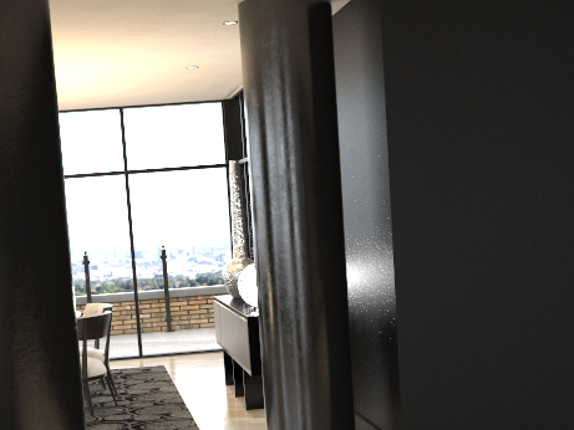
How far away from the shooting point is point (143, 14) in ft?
22.1

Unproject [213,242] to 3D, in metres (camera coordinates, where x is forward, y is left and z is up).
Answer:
(12.09, 0.81, -0.31)

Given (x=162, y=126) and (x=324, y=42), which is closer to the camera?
(x=324, y=42)

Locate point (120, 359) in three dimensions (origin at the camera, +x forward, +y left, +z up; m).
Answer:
(11.91, 1.83, -1.59)

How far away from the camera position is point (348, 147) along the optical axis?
23.5 ft

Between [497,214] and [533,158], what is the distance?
0.35 m

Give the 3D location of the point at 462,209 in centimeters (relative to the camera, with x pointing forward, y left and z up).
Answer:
(616, -95, 2)

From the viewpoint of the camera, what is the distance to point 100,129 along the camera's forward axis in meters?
11.9

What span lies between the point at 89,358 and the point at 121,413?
1.90ft

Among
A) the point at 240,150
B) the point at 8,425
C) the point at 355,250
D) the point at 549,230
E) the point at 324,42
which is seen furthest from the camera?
the point at 240,150

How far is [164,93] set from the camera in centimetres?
1106

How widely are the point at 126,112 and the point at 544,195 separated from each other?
6721 millimetres

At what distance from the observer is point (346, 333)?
262 inches

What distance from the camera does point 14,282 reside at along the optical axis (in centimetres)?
288

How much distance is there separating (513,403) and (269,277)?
1.57 metres

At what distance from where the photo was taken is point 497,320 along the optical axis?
6.12 meters

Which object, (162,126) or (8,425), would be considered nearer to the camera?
(8,425)

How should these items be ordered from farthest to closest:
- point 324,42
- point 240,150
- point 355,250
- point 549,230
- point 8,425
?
point 240,150
point 355,250
point 324,42
point 549,230
point 8,425

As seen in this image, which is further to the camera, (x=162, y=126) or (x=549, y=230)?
(x=162, y=126)

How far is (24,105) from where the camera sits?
296 centimetres

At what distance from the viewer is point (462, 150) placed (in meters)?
6.15

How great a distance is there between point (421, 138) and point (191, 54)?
2.88 metres

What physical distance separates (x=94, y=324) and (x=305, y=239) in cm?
262
